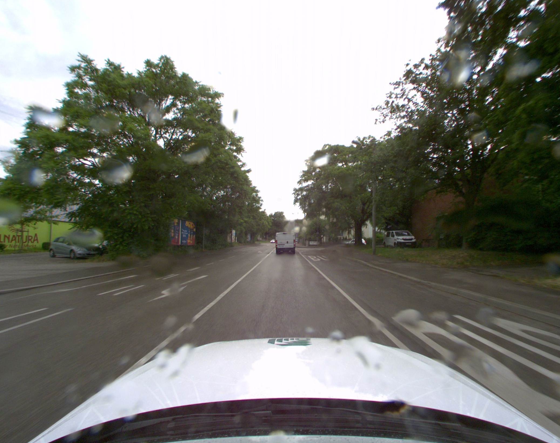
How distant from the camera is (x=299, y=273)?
37.2ft

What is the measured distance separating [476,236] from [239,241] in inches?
1979

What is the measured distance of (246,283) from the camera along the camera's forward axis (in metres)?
9.19

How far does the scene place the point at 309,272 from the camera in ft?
38.7

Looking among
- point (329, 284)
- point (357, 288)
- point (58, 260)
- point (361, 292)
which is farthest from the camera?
point (58, 260)

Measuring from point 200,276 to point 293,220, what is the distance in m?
44.1

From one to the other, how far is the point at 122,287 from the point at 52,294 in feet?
5.75

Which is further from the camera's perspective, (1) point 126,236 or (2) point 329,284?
(1) point 126,236

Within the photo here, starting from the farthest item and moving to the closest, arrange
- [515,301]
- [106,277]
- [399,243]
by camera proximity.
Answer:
[399,243] → [106,277] → [515,301]

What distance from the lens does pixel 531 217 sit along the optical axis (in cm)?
1279

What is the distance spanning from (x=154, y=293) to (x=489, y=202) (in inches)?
660

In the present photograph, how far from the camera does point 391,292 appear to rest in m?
7.29

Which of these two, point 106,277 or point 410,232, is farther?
point 410,232

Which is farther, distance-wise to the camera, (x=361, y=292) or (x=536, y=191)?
(x=536, y=191)

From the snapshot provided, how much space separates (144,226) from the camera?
17.5m

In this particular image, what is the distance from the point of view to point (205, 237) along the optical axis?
106 ft

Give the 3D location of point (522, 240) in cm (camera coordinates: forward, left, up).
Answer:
(1325, -1252, -98)

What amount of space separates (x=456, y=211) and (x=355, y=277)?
13969 mm

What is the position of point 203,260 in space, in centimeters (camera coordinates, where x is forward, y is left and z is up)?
(1981, 578, -294)

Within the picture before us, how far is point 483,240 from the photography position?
1518 cm

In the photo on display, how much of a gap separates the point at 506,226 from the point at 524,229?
79 centimetres

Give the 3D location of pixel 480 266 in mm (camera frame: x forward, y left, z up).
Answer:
(11802, -9256, -2045)

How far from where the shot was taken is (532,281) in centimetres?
797
